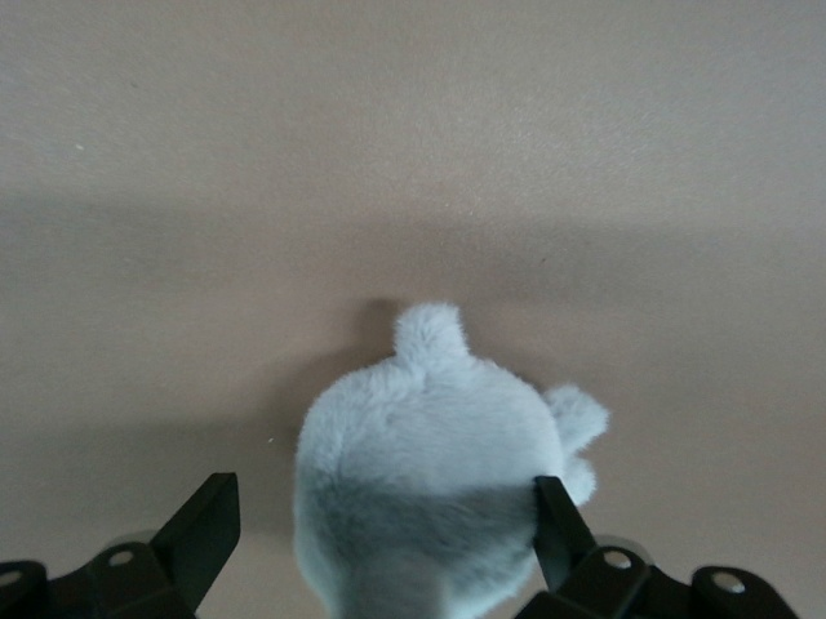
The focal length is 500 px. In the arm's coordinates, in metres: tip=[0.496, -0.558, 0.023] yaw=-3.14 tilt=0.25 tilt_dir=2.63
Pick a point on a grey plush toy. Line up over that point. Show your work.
Grey plush toy: at (433, 484)
Going straight down, the gripper lands at: (385, 503)
Offset right in the image ≈ 0.010 m
Offset up in the image ≈ 0.018 m
Image right, in the arm's axes = (cos(yaw), sin(yaw)) = (cos(-3.14), sin(-3.14)) = (-1.000, -0.002)
Image up, in the arm's axes = (-sin(yaw), cos(yaw)) = (0.002, -1.000)
Move = offset right * image right + offset up * image up = 0.010 * (-1.000, -0.002) + 0.018 * (0.002, -1.000) = (-0.010, -0.018) m
Goal = tip + move = (0.496, -0.558) + (-0.010, -0.018) = (0.486, -0.576) m
Distance to move = sqrt((-0.010)^2 + (-0.018)^2) = 0.021 m
Lined up to begin with (within 0.02 m)? 0.021 >= 0.02, so no
